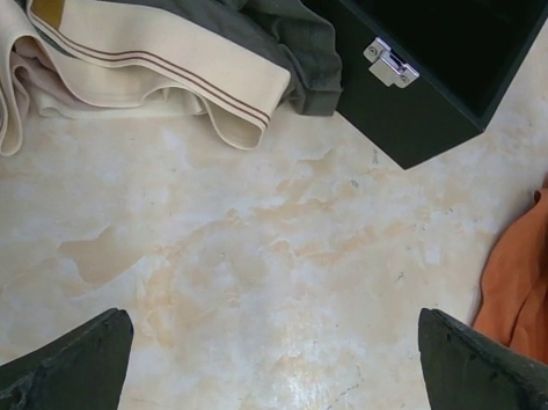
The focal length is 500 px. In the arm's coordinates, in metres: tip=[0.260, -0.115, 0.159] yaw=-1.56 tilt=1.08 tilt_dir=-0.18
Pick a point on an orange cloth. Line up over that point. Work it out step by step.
Orange cloth: at (535, 316)
Going straight down, the gripper lands at: (186, 332)
Offset right in the image ~ 0.255 m
Offset up in the image ~ 0.013 m
Image right, in the arm's axes = (cos(yaw), sin(yaw)) = (cos(-1.56), sin(-1.56)) = (0.011, -1.000)
Image up, in the arm's axes = (-sin(yaw), cos(yaw)) = (1.000, 0.011)
Move = offset right * image right + offset up * image up = 0.255 * (0.011, -1.000) + 0.013 * (1.000, 0.011) = (0.016, -0.255) m
New position = tip + move = (0.260, -0.115) + (0.016, -0.255) = (0.276, -0.370) m
Distance to move = sqrt(0.016**2 + (-0.255)**2) = 0.256 m
Already lined up (within 0.02 m)? 0.256 >= 0.02, so no
